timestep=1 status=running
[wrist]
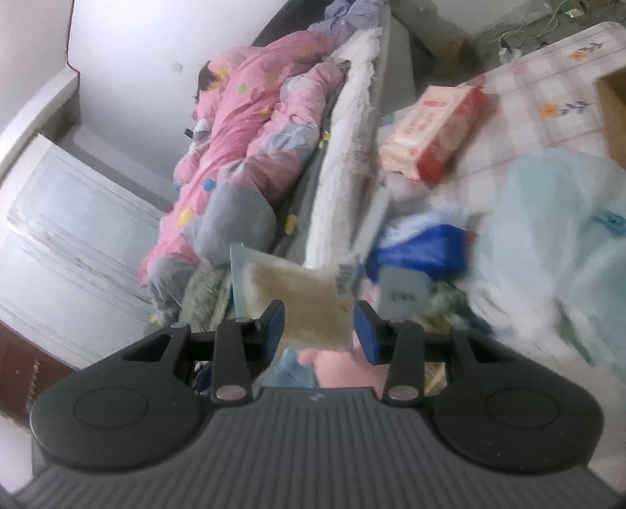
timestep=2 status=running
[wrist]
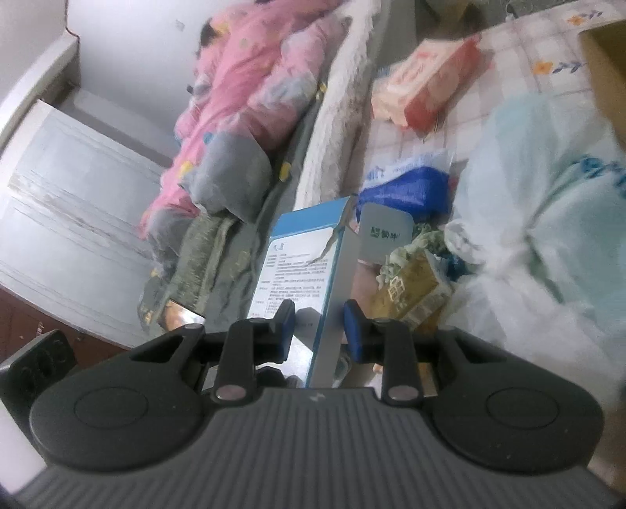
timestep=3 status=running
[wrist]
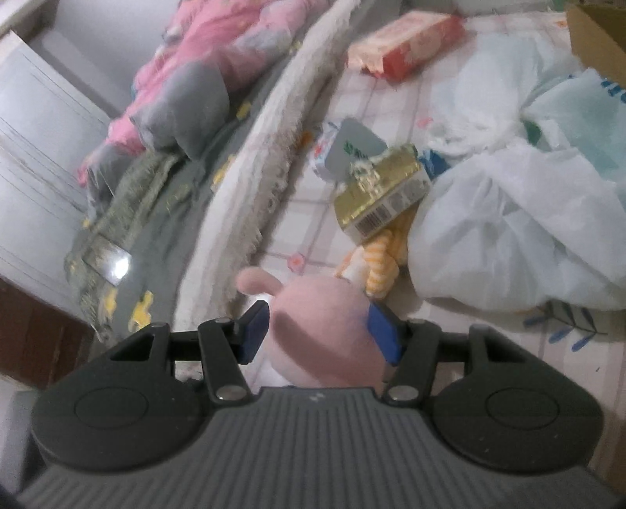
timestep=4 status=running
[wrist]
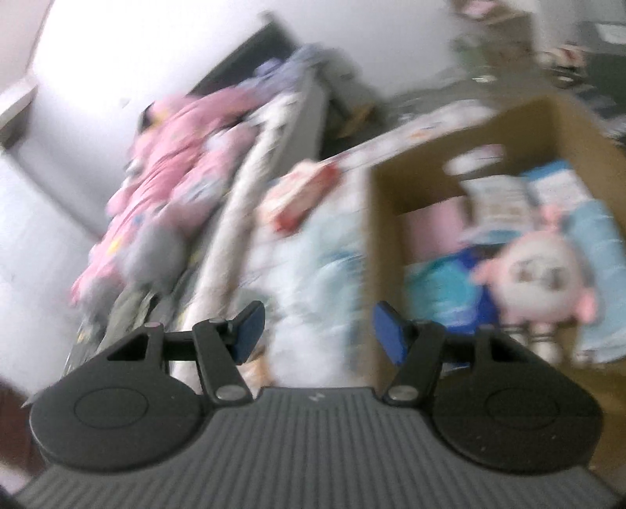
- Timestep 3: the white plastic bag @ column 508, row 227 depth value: 0.137 m.
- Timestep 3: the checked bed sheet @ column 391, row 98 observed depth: 0.372 m.
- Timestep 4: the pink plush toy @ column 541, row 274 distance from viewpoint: 0.197 m.
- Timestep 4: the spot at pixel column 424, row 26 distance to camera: 1.361 m.
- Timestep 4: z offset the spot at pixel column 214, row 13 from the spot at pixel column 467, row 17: 0.384 m.
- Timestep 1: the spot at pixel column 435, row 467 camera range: 0.036 m.
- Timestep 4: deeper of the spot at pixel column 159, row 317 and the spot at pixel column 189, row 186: The spot at pixel column 189, row 186.
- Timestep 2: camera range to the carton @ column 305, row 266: 0.153 m.
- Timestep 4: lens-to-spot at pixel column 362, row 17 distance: 1.393 m.
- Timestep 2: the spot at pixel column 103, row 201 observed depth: 2.222 m.
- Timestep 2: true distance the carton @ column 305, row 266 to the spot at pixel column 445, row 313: 0.124 m.
